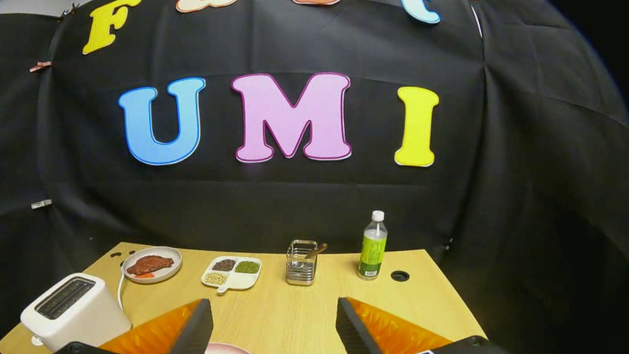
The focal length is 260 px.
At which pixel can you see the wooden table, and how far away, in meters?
(302, 317), 0.478 meters

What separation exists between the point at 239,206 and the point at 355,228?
1.320 feet

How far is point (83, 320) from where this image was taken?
22.3cm

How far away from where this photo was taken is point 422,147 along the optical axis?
2.675 ft

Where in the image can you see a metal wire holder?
[302,262]

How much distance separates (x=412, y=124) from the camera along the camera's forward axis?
79.1 cm

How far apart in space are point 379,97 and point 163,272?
0.904 meters

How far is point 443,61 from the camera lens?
0.740 meters

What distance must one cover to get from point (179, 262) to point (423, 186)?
2.797ft

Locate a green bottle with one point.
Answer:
(371,246)

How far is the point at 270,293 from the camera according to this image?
1.844 feet

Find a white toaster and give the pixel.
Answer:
(70, 310)

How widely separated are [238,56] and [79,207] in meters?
0.953

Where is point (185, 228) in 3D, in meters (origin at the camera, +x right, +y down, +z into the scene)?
(-0.461, 0.208, 0.814)

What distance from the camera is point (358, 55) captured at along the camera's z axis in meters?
0.718

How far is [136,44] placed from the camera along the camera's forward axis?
0.630m

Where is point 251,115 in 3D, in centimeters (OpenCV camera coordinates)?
(-18.4, -21.8, 73.6)

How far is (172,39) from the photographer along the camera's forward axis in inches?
25.41

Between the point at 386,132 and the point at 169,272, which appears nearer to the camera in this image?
the point at 169,272

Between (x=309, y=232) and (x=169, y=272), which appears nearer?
(x=169, y=272)

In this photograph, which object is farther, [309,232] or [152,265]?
[309,232]
